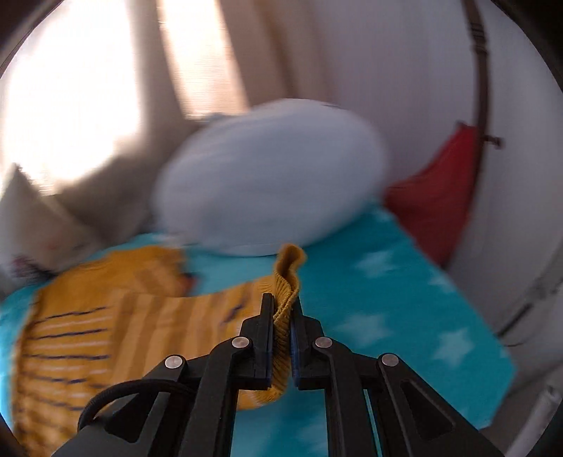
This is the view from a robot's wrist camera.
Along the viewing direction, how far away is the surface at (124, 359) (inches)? It's about 6.2 inches away.
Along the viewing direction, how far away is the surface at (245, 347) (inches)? It's about 2.9 inches away.
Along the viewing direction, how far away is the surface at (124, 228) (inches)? It's about 16.8 inches away.
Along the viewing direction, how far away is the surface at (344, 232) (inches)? It's about 12.2 inches away.
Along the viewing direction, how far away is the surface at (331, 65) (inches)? It's about 12.2 inches away.
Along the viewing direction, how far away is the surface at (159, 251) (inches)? It's about 12.1 inches away.
